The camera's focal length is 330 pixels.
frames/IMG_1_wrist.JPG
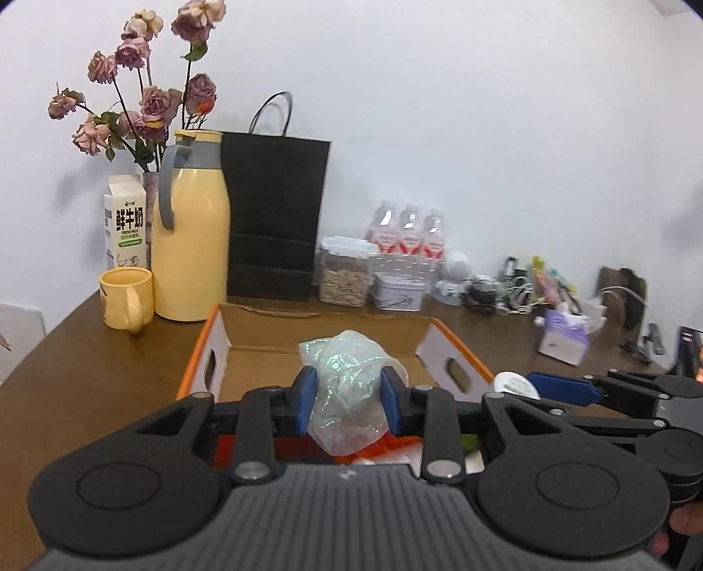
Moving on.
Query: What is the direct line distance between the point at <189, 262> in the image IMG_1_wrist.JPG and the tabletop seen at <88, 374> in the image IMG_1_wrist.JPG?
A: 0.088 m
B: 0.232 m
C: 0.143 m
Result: B
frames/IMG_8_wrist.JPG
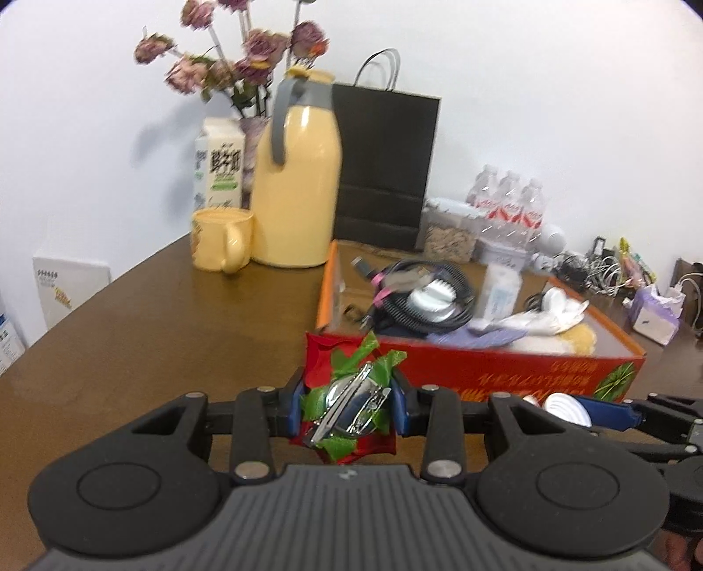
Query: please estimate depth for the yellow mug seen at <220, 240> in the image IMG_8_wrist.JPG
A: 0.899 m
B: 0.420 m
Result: B
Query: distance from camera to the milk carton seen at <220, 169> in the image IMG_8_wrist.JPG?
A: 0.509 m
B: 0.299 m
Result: A
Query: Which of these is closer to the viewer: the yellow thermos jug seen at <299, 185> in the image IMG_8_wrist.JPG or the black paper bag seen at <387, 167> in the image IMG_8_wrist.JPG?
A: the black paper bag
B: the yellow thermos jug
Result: B
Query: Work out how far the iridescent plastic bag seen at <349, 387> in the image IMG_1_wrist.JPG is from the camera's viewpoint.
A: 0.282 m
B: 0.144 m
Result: B
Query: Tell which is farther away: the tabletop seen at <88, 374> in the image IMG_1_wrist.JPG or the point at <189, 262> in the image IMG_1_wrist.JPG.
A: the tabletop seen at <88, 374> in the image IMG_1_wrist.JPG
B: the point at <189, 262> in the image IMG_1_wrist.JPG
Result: B
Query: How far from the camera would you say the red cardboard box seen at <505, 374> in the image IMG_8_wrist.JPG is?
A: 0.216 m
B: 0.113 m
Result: A
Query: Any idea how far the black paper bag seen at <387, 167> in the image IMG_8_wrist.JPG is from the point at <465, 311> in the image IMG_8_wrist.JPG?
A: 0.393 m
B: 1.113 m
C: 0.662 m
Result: A
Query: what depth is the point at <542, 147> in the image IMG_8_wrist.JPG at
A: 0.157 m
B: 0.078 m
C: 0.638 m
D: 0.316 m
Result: C
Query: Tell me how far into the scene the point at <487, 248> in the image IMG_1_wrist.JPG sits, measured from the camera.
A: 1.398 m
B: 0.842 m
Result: B
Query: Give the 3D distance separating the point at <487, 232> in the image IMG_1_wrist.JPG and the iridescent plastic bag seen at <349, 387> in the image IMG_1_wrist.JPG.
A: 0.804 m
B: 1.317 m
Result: A
